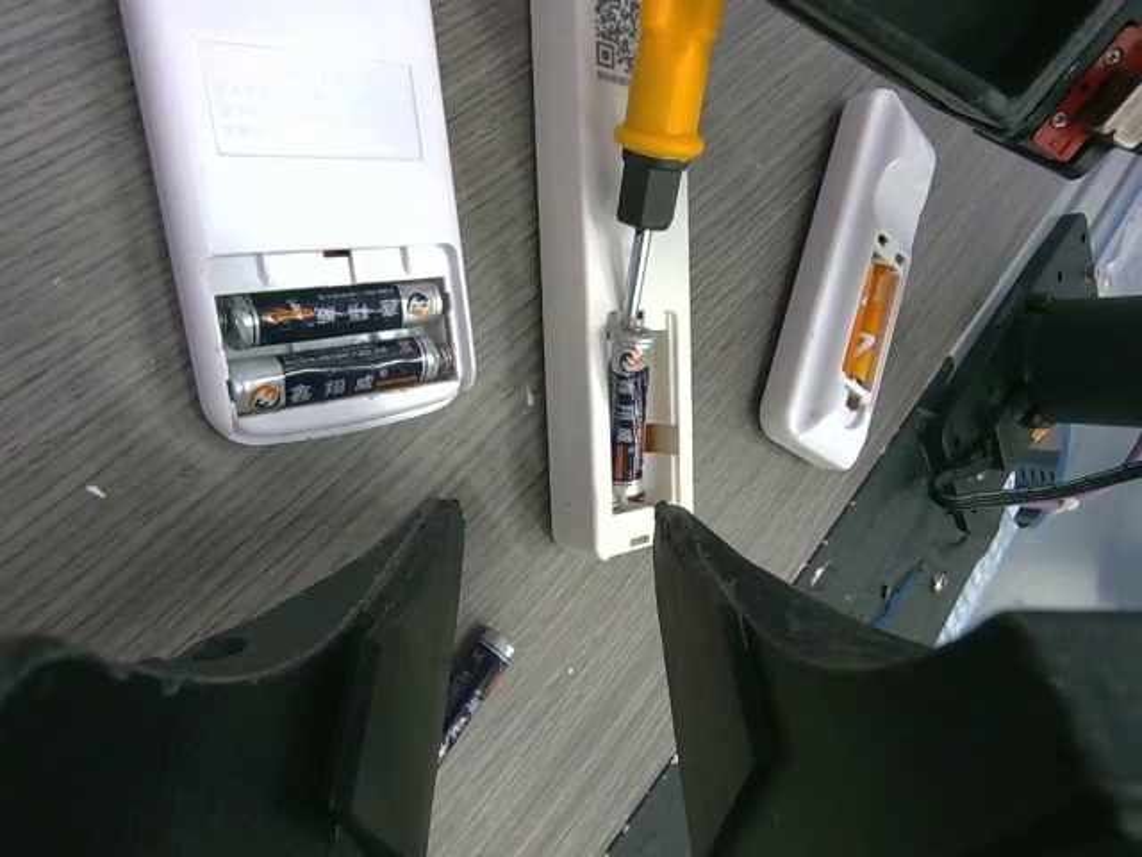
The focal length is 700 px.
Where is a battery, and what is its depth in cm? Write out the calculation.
Position in the image: (275, 316)
Opposite edges: (220, 323), (442, 306)
Apparent size = √((442 − 220)² + (323 − 306)²) = 223 px
True size ≈ 4.3 cm
Distance = focal length × true size / apparent size = 700 × 4.3 / 223 = 13.5 cm
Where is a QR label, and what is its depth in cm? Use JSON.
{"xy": [612, 66], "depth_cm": 16.1}
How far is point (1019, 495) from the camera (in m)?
0.31
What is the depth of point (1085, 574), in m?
0.47
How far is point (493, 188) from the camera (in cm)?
16.8
